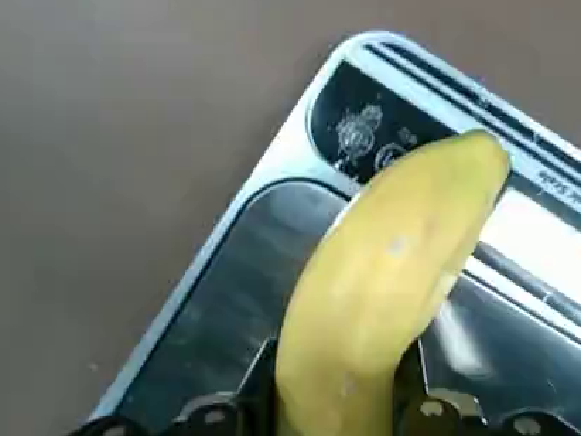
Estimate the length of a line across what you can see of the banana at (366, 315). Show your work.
Physical span ≈ 3.4 cm
Endpoints: (294, 288), (419, 336)
Apparent span = √((419 - 294)² + (336 - 288)²) = 134 px
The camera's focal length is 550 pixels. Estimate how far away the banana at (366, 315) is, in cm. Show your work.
Distance from the camera = focal length · physical span / apparent span = 550 · 3.4 / 134 = 14.0 cm
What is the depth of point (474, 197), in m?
0.144
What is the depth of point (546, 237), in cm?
18.2
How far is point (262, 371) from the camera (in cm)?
13.2
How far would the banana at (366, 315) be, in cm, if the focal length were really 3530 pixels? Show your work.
Distance from the camera = focal length · physical span / apparent span = 3530 · 3.4 / 134 = 89.6 cm
